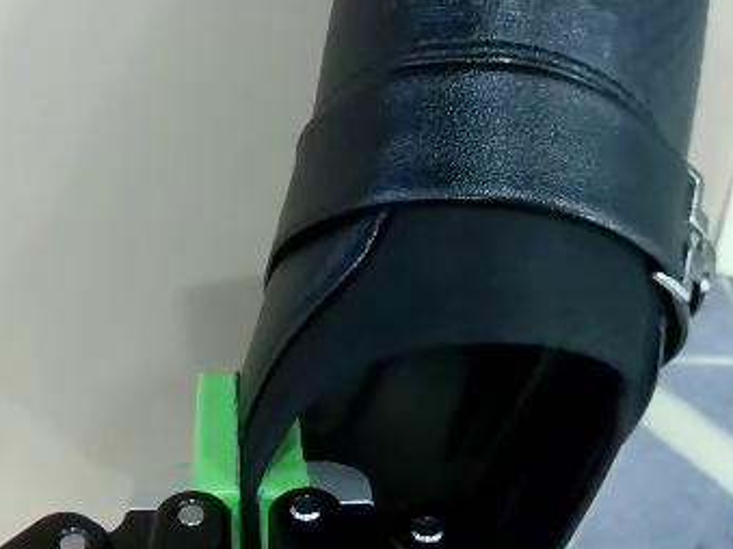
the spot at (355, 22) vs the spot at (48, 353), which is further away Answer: spot at (48, 353)
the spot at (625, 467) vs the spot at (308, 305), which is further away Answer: spot at (625, 467)
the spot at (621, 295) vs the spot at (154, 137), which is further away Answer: spot at (154, 137)
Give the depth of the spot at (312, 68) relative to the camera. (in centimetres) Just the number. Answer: 18.3
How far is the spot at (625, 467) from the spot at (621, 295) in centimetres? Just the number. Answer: 137.7
